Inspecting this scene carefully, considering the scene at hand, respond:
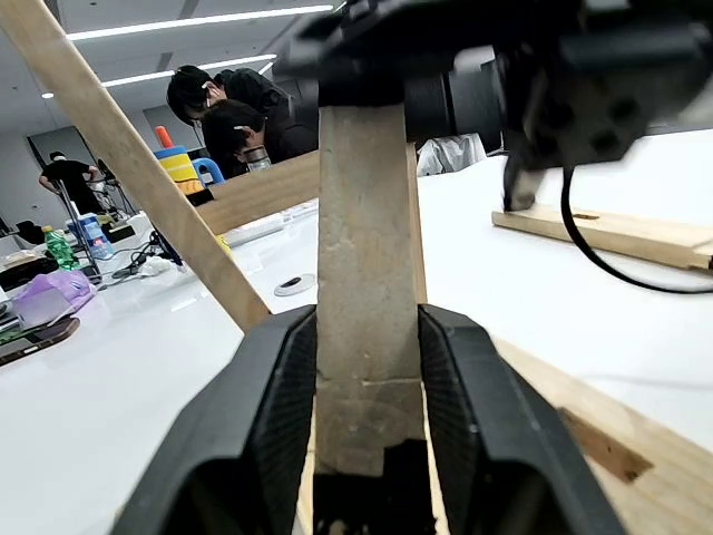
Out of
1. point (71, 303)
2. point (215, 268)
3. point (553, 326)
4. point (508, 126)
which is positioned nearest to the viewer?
point (508, 126)

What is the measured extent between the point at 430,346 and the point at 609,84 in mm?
90

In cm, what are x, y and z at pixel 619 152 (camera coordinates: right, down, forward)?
(8.4, -4.6, 11.0)

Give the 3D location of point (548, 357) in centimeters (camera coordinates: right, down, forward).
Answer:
(11.4, 4.0, 20.9)

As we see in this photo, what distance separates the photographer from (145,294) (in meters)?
0.613

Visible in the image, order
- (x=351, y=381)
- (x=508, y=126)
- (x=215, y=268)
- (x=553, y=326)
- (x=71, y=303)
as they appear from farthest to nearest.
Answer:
(x=71, y=303), (x=553, y=326), (x=215, y=268), (x=508, y=126), (x=351, y=381)

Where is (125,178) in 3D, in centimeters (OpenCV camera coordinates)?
(-10.5, -5.0, 14.9)

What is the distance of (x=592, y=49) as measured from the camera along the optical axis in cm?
9.2

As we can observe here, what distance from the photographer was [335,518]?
84mm

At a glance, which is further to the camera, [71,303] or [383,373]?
[71,303]

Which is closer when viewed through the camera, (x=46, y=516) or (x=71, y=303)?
(x=46, y=516)

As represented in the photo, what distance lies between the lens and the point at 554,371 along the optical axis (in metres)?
0.162

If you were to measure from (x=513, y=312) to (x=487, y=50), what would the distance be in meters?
0.196

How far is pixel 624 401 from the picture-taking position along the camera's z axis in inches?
6.66

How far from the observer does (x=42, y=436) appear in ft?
0.952

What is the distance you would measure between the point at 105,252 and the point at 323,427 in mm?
1372

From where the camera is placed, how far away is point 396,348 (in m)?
0.093

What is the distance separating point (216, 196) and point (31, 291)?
0.687 meters

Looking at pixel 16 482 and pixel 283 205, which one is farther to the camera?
pixel 16 482

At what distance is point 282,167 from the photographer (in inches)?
7.35

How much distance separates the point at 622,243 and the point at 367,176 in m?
0.287

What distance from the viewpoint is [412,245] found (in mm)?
99

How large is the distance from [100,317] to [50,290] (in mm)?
142
